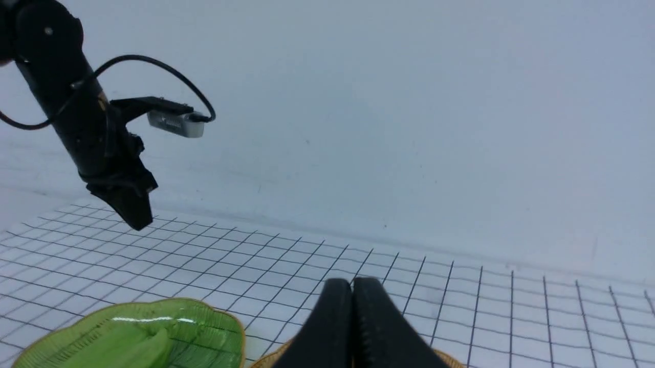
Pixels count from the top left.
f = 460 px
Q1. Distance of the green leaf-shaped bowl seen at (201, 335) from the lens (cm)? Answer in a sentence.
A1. The green leaf-shaped bowl seen at (201, 335) appears at a camera distance of 59.2 centimetres.

